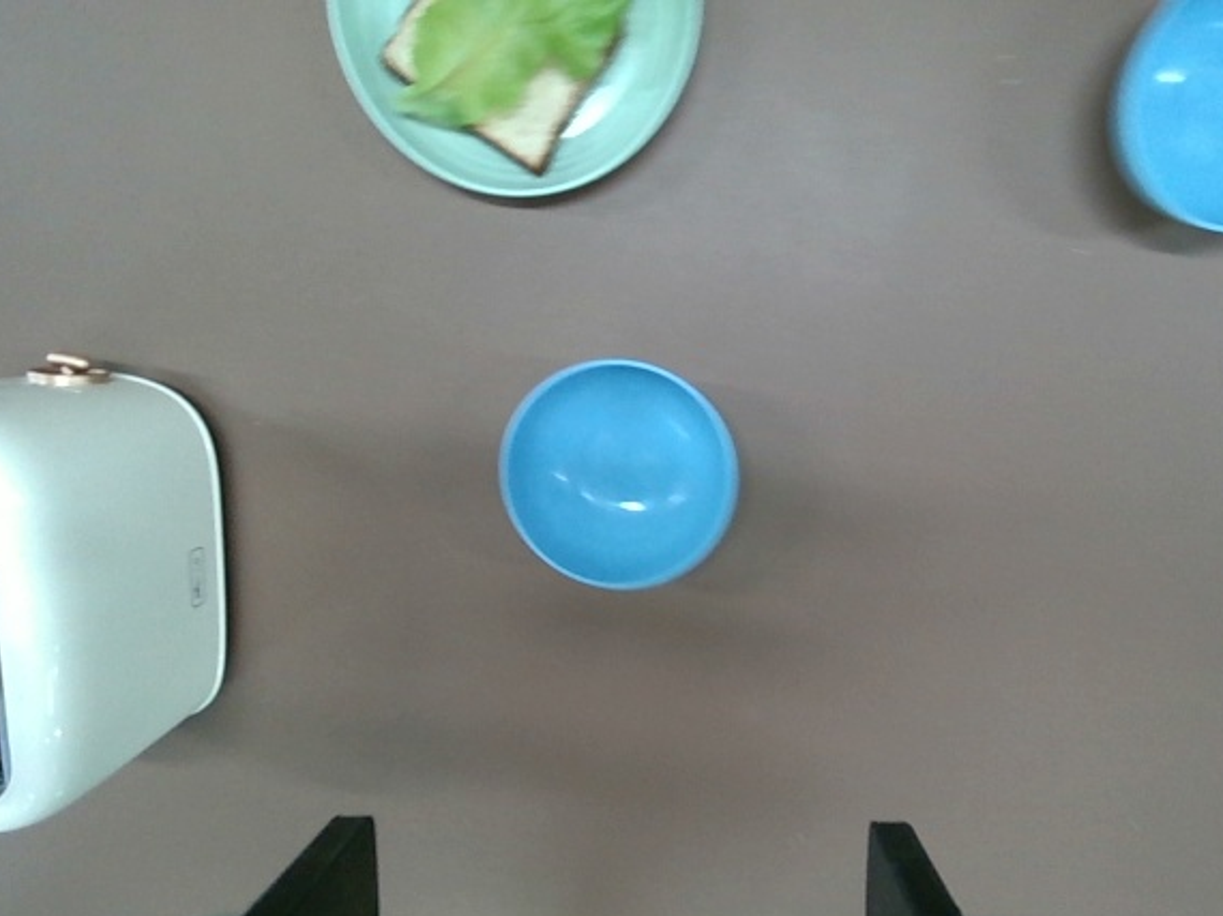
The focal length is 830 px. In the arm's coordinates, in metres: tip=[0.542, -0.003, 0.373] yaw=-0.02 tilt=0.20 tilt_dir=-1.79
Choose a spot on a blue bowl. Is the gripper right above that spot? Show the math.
Blue bowl: at (621, 473)
Spot straight below the gripper: (683, 460)
Gap right in the image: about -0.040 m
Gap up in the image: about -0.009 m
Image right, in the arm's axes = (cos(yaw), sin(yaw)) = (cos(-0.02), sin(-0.02)) = (1.000, -0.020)
Image up, in the arm's axes = (-sin(yaw), cos(yaw)) = (0.020, 1.000)
Move = gap right * image right + gap up * image up = -0.040 * (1.000, -0.020) + (-0.009) * (0.020, 1.000) = (-0.040, -0.008) m
New position = tip + move = (0.542, -0.003) + (-0.040, -0.008) = (0.502, -0.011) m
Distance to move = sqrt((-0.040)^2 + (-0.008)^2) = 0.041 m
Lined up (within 0.02 m)? 0.041 >= 0.02, so no
